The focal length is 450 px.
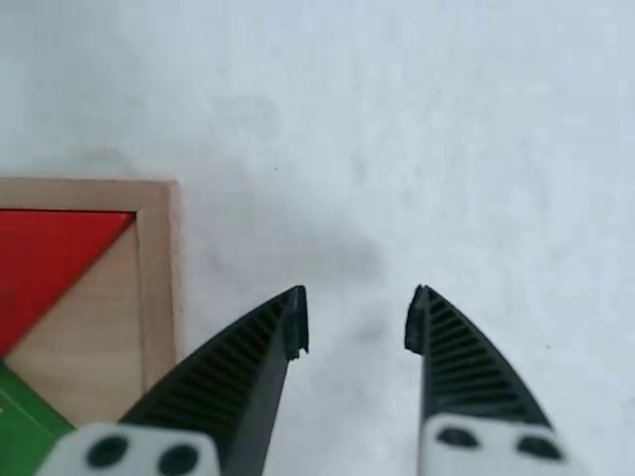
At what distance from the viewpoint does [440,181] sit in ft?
0.450

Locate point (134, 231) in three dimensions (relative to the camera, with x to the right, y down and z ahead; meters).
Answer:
(-0.060, -0.002, 0.139)

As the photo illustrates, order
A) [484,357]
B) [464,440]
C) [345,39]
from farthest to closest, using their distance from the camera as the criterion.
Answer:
[345,39] → [484,357] → [464,440]

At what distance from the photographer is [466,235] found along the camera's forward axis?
0.140 metres

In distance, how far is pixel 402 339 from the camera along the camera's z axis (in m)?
0.146

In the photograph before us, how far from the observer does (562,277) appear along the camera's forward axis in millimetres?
142

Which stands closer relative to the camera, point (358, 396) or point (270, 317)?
point (270, 317)

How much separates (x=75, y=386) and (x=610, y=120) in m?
0.190

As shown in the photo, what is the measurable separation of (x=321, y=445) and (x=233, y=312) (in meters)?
0.055

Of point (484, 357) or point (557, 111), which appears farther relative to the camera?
point (557, 111)

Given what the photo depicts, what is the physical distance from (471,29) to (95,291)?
0.140m

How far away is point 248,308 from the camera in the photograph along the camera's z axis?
5.74 inches

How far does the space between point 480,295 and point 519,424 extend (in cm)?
6.8

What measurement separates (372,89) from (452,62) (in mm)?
24

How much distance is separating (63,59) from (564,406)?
191 millimetres

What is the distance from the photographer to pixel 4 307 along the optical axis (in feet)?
0.460

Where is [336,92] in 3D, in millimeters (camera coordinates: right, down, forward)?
(3, -43, 133)

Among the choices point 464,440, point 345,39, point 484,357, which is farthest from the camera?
point 345,39

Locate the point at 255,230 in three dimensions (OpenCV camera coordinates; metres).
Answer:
(-0.023, -0.002, 0.141)

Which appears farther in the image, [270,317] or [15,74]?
[15,74]

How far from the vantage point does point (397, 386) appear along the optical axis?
0.149m

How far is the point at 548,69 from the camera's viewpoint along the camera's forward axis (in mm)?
131

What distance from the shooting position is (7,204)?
134mm
